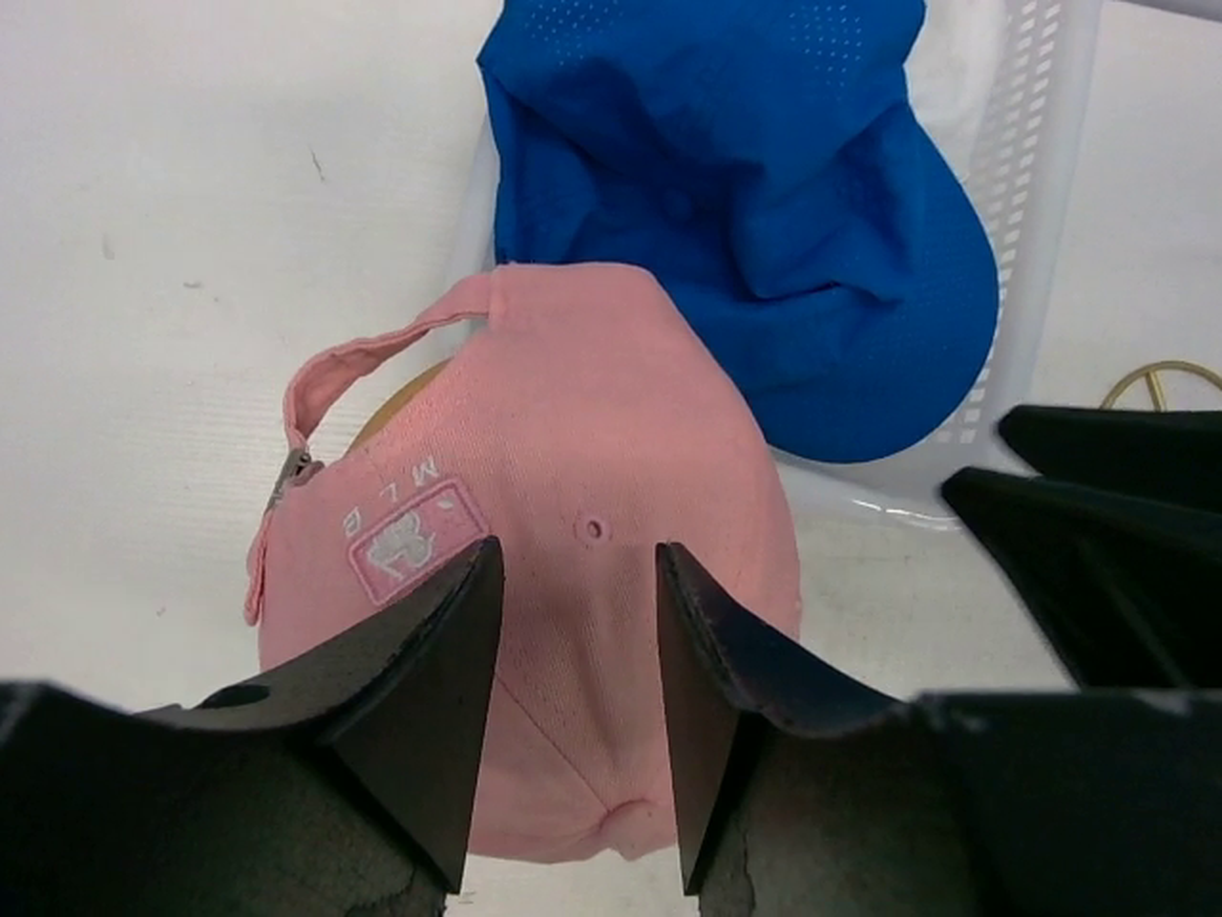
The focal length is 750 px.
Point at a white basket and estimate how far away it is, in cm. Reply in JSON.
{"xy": [1024, 148], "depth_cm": 37.4}
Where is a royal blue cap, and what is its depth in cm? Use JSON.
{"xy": [732, 148], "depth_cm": 24.1}
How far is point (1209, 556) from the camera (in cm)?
16.7
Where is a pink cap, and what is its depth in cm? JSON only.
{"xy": [583, 434], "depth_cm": 17.3}
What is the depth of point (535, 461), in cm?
16.9
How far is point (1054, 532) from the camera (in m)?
0.193
